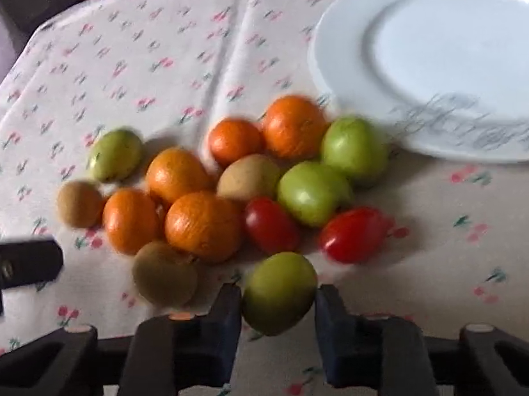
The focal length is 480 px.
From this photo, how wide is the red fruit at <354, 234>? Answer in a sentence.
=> For the red fruit at <354, 234>, the width is 27 millimetres.
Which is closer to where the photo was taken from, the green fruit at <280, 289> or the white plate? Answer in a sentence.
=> Looking at the green fruit at <280, 289> and the white plate, the camera sits closer to the green fruit.
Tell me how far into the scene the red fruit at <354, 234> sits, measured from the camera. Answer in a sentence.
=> The distance between the lens and the red fruit at <354, 234> is 181 millimetres.
